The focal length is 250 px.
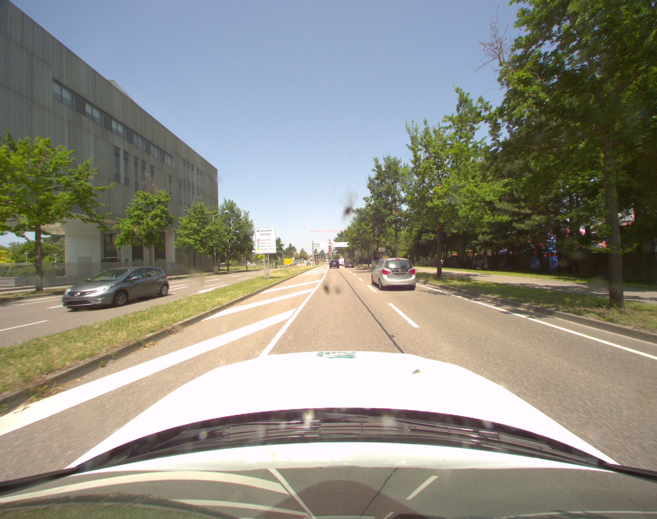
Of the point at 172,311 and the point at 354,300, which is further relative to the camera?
the point at 354,300

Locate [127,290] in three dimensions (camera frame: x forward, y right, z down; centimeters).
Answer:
(979, -819, 127)

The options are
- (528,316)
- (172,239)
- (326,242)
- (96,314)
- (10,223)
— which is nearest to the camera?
(528,316)

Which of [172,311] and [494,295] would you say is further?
[494,295]

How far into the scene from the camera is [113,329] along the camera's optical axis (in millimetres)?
4892

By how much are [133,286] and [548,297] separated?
15307 millimetres

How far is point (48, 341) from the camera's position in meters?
4.19

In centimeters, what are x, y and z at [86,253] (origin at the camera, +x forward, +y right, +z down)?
(4034, -4050, -74)

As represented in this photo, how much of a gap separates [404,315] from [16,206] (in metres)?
21.1

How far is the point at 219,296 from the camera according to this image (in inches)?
376

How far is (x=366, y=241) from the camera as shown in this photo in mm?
45108

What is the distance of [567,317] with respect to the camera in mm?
5836

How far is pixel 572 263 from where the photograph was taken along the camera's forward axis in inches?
829

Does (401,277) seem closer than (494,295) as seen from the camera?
No

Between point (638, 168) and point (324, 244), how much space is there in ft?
204

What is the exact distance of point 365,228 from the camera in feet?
112

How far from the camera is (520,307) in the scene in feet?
23.7

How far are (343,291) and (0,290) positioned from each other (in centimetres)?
2739

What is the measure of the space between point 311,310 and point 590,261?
22.9 metres

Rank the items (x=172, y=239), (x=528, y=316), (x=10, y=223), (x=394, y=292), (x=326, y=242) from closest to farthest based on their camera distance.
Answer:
(x=528, y=316), (x=394, y=292), (x=10, y=223), (x=172, y=239), (x=326, y=242)

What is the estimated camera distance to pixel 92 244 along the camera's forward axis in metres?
40.3

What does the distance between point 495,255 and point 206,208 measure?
3948 cm

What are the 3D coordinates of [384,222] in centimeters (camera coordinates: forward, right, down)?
(2705, 561, -383)
